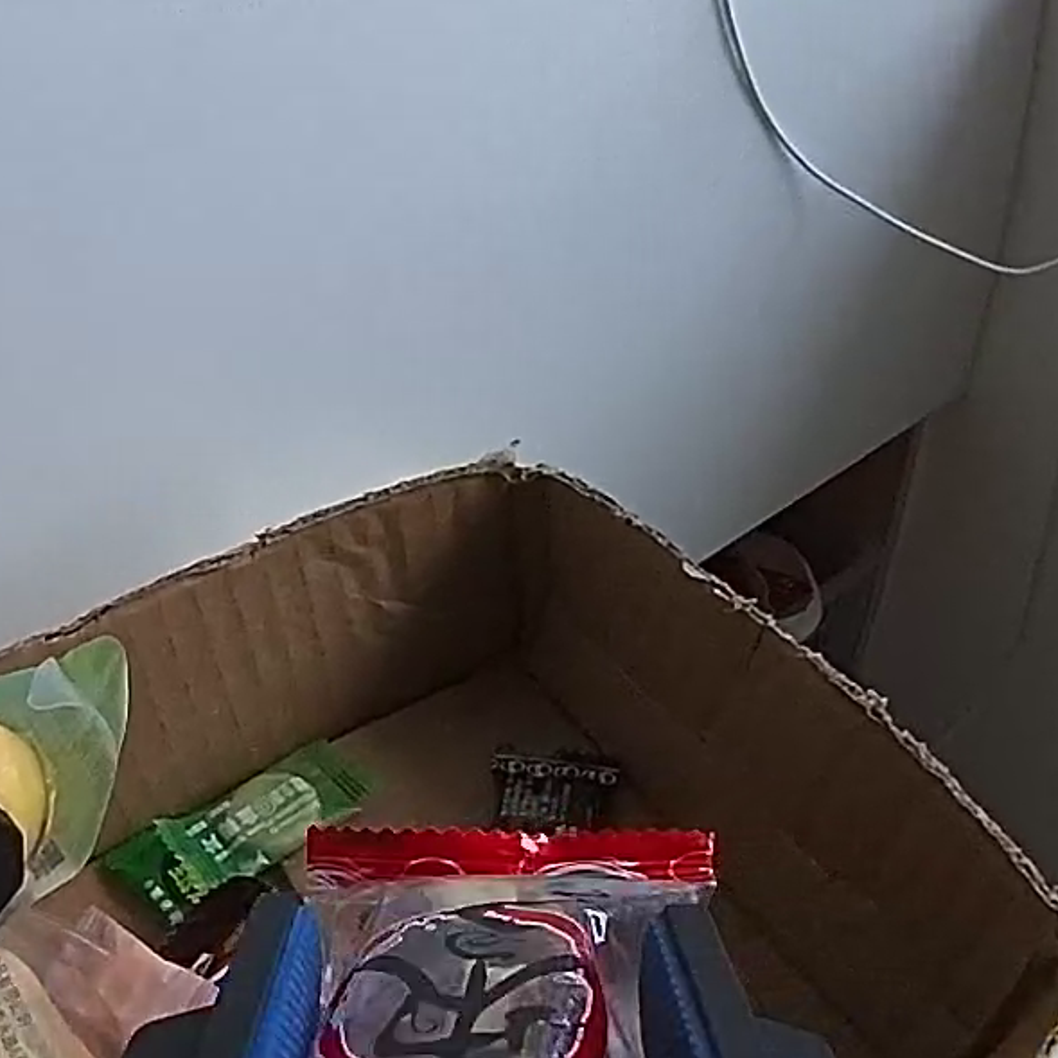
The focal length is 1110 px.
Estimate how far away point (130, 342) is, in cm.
26.1
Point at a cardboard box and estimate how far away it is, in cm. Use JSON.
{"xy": [437, 624], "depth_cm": 26.2}
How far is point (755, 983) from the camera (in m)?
0.215
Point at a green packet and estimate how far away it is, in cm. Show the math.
Pixel: (176, 859)
Edge pixels: (131, 890), (351, 765)
Size in pixels = sqrt((351 - 131)^2 + (890 - 765)^2) = 253 px
Physical size ≈ 5.8 cm
Distance = focal length * physical size / size in pixels = 1110 * 5.8 / 253 = 25.4 cm
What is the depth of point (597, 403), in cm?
39.2
